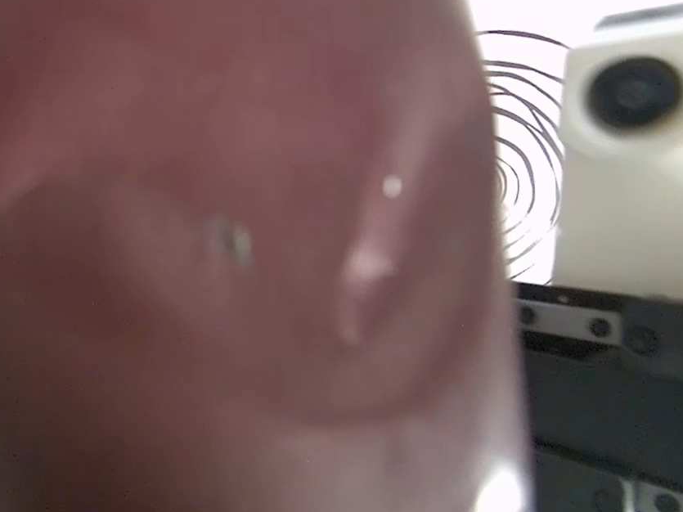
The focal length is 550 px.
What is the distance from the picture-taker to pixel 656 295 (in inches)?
7.99

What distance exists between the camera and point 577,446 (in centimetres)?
20.6

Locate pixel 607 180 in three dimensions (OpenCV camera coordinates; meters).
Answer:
(0.075, -0.022, 0.193)

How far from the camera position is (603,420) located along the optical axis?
203mm

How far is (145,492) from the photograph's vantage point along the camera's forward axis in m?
0.06

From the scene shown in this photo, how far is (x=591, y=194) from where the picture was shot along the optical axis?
0.20 metres

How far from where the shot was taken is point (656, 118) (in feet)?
0.59

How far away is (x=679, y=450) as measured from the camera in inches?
7.74

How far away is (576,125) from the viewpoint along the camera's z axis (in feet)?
0.61

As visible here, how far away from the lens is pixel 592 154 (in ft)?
0.62
